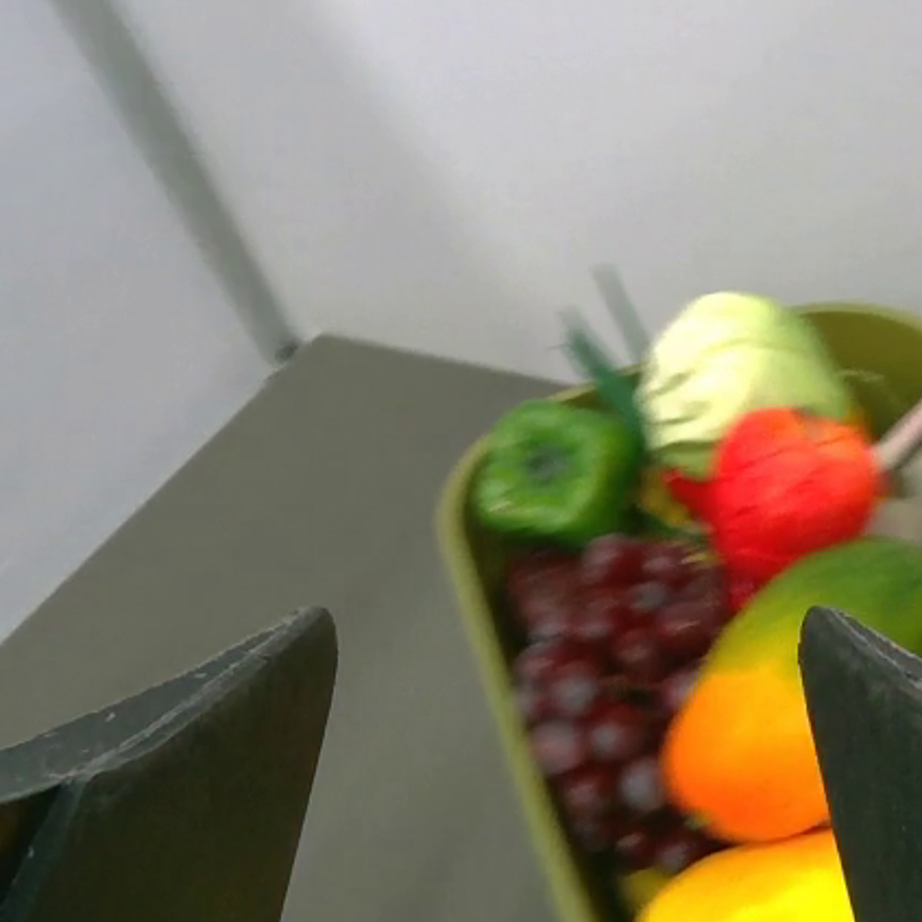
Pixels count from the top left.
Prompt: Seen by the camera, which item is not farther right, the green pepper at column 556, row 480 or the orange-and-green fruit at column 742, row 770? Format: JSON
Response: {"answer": "the green pepper"}

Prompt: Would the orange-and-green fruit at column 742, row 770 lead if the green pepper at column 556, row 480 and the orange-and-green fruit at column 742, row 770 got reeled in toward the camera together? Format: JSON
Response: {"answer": "yes"}

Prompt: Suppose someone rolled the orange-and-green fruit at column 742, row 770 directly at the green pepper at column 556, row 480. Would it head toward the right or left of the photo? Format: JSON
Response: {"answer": "left"}

